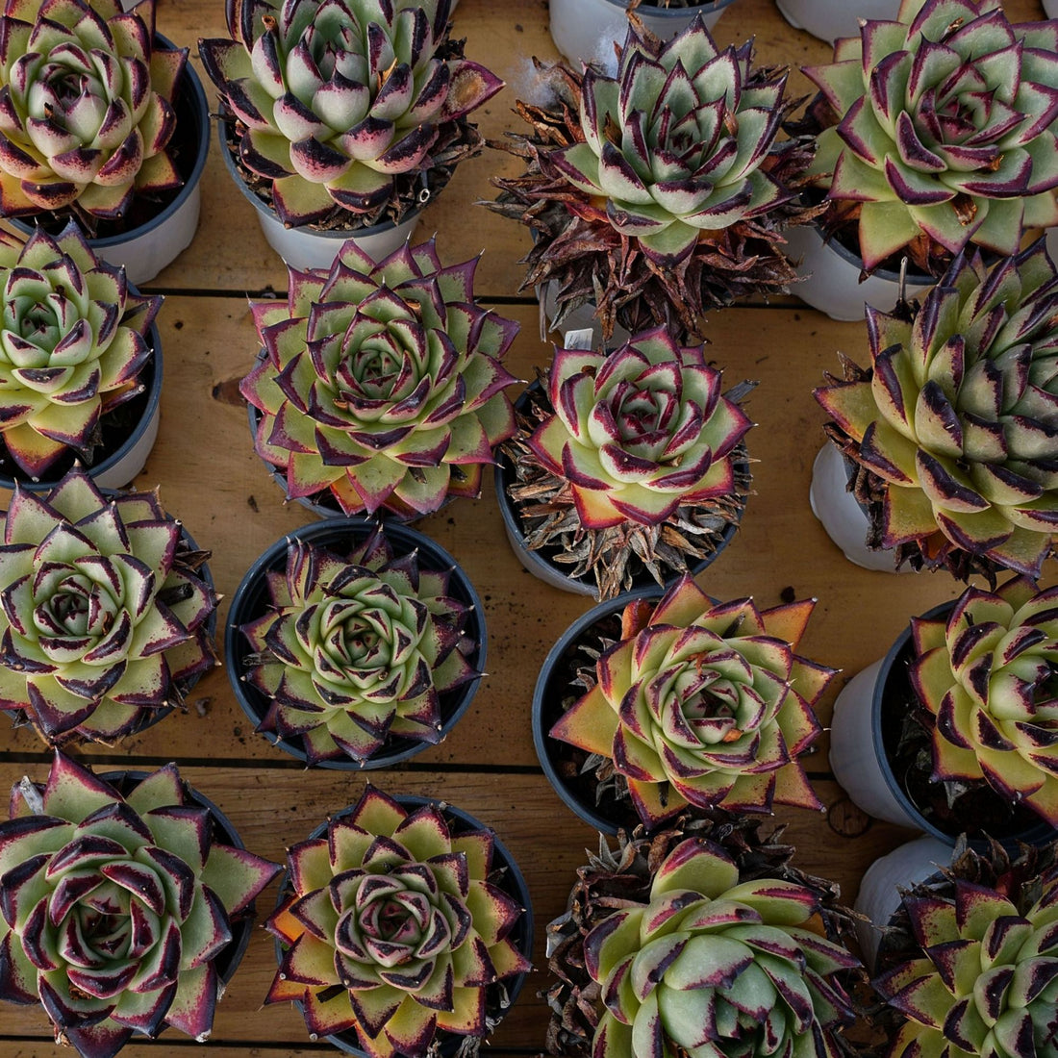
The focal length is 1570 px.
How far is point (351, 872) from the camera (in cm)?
54.6
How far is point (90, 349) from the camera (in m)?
0.57
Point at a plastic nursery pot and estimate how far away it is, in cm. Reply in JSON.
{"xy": [340, 546], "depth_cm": 64.1}
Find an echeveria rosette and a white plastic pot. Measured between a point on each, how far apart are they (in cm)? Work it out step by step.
Echeveria rosette: at (658, 181), depth ≈ 55.7 cm
White plastic pot: at (178, 213), depth ≈ 64.7 cm
Difference in the image plane ≈ 19.1 cm
Depth difference = 64.7 - 55.7 = 9.0 cm
Total distance = √(difference in the image plane² + depth difference²) = √(19.1² + 9.0²) = 21.1 cm
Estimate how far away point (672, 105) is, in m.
0.56
